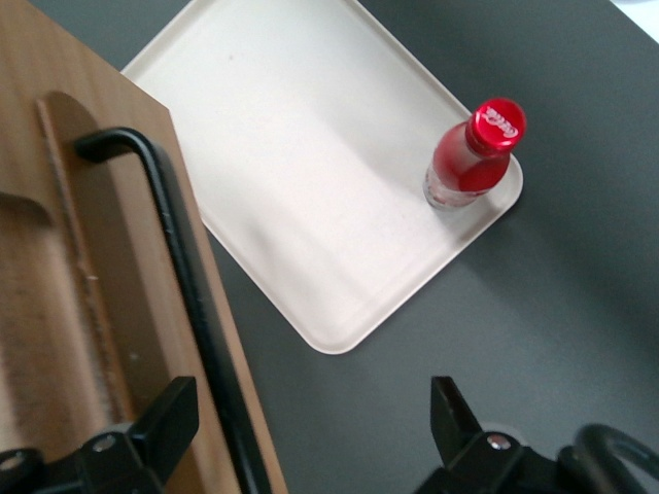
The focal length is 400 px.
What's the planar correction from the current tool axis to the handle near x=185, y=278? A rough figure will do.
5 cm left; 4 cm up
